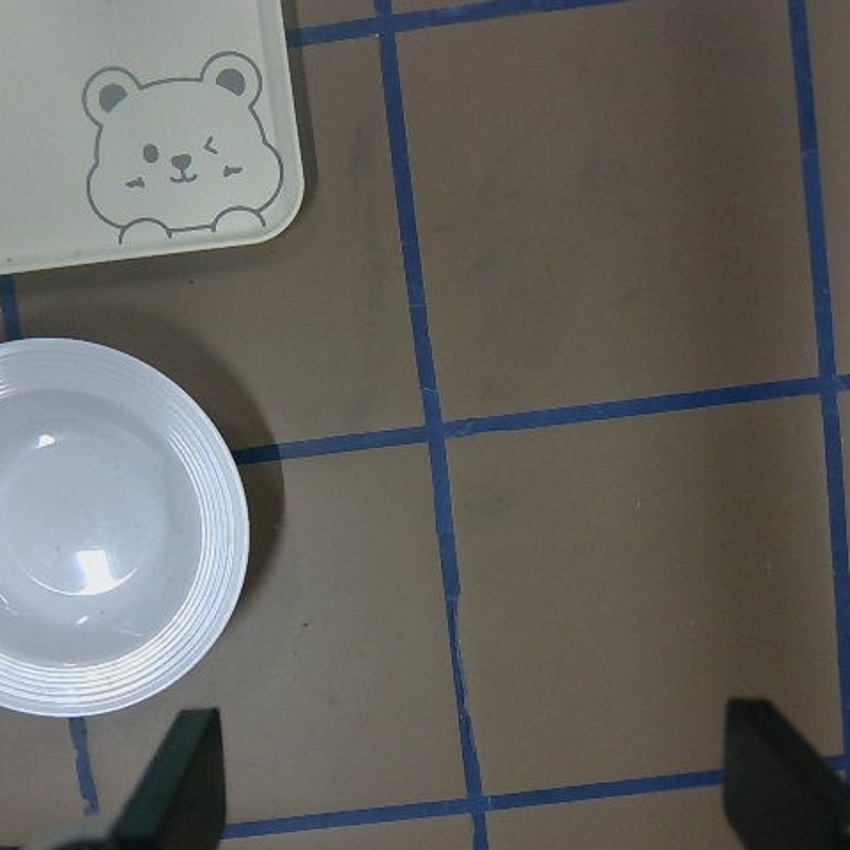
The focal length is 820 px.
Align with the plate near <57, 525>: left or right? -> Left
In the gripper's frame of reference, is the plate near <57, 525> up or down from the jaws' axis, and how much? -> Down 1.6 inches
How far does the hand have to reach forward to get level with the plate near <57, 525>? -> Approximately 13.2 inches
